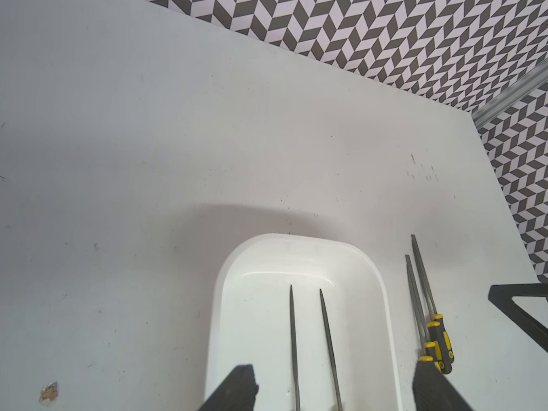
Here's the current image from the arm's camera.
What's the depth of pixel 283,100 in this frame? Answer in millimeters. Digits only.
423
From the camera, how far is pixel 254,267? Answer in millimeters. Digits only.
295
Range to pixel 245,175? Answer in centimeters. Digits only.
34.4
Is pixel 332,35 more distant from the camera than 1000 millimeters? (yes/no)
no
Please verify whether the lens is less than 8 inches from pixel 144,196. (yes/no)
no
